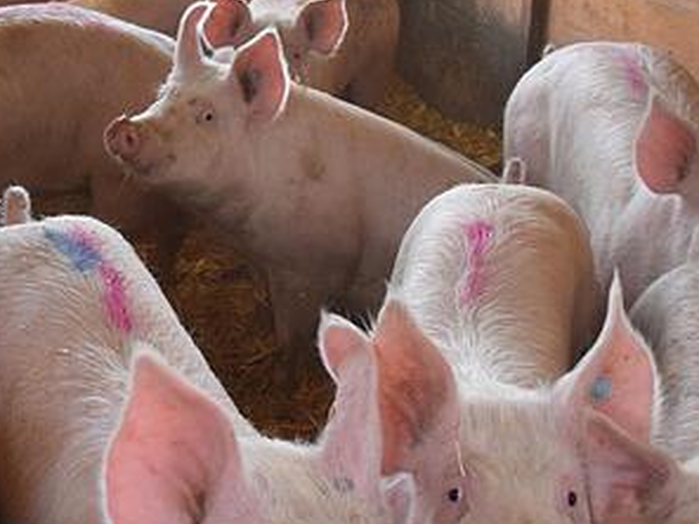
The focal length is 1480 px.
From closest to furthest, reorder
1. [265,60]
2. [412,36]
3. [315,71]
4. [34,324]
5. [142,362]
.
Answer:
[142,362] → [34,324] → [265,60] → [315,71] → [412,36]

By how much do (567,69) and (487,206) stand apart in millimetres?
1367

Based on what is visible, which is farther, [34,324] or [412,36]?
[412,36]

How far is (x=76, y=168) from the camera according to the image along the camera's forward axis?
578cm

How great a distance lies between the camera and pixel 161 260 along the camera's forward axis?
5.73m

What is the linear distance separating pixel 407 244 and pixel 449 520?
1.76 meters

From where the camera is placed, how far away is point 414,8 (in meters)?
7.96

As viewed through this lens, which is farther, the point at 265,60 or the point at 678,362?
the point at 265,60

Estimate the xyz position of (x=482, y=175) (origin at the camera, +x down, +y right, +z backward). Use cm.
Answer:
(-29, 44, -508)

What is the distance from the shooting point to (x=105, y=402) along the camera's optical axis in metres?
2.99

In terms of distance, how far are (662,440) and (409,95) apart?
4671mm

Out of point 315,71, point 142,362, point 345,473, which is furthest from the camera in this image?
point 315,71

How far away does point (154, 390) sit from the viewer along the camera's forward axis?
2.14 meters

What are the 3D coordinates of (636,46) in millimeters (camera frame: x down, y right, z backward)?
(-741, 975, -5274)

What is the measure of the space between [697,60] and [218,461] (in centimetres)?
326

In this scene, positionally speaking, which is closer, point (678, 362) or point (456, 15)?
point (678, 362)

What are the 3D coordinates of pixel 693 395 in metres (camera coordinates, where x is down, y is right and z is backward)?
(0.31, 0.77, -3.48)

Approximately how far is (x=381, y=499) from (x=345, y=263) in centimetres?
252

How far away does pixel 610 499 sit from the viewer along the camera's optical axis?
9.21 feet

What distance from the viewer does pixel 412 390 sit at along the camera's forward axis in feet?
8.93

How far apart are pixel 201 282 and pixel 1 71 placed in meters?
1.12

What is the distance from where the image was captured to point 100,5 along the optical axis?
6.65 meters

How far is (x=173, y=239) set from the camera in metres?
5.73
